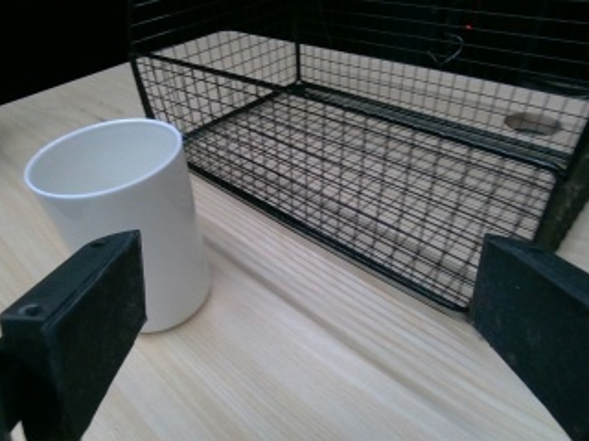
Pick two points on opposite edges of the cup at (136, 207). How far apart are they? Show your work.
Actual span ≈ 11.7 cm
Opposite edges: (83, 127), (200, 305)
Apparent span = √((200 − 83)² + (305 − 127)²) = 213 px
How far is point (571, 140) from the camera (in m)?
0.345
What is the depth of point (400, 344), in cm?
21.2
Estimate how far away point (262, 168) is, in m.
0.352
